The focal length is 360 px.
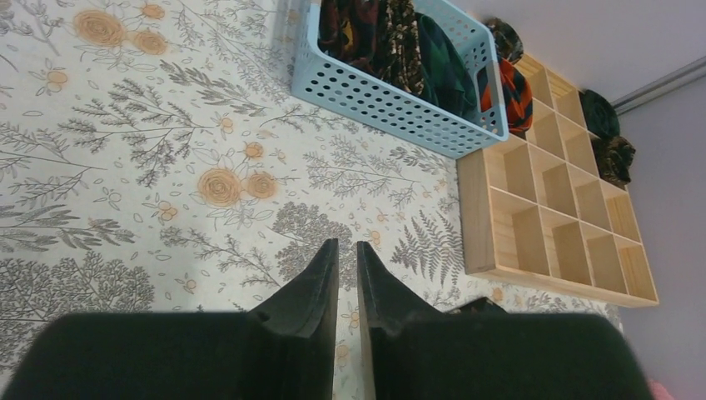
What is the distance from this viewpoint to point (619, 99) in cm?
78.8

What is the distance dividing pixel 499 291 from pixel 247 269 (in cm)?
35.3

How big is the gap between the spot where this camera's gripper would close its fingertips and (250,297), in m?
0.206

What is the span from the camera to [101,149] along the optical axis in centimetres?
29.6

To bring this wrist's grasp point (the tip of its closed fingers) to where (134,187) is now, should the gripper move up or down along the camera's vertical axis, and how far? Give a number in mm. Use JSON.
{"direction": "up", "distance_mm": 33}

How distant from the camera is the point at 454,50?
526 mm

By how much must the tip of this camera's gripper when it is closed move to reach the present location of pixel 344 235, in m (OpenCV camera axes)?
(-0.009, 0.016, 0.245)

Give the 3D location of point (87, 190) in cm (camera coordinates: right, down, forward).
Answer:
(-21.2, -1.1, 28.2)

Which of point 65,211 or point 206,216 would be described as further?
point 206,216

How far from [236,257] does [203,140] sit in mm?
117

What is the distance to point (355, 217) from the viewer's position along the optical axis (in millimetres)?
410

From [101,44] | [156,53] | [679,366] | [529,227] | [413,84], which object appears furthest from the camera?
[679,366]

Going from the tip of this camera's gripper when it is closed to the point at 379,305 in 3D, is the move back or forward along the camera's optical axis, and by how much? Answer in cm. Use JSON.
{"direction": "back", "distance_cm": 6.7}

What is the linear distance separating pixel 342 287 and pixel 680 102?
79.2cm

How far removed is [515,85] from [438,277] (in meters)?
0.357

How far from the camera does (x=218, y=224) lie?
32.7 cm

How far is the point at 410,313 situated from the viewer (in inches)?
3.06

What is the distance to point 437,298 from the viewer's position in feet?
1.428

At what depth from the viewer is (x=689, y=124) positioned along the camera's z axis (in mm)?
683

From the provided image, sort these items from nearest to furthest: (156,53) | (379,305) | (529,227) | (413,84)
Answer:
(379,305), (156,53), (413,84), (529,227)

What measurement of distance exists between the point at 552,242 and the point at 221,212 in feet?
1.745

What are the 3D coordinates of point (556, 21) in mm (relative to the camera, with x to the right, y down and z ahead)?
(352, -319, 618)

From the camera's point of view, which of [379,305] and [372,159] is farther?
[372,159]

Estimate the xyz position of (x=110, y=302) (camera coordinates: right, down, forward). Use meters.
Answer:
(-0.184, 0.074, 0.267)

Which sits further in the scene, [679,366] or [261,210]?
[679,366]

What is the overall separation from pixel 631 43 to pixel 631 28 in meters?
0.040

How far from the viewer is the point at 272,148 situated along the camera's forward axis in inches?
15.01
